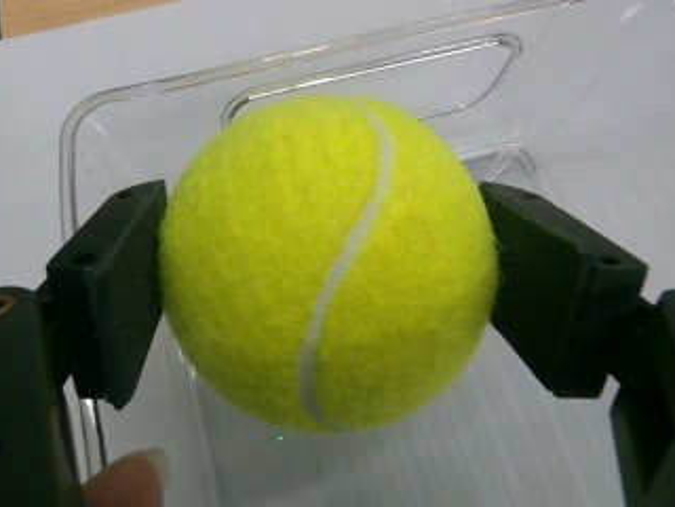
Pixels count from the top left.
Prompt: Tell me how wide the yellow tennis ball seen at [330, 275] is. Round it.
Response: approximately 7 cm

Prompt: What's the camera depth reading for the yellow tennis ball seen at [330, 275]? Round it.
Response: approximately 8 cm

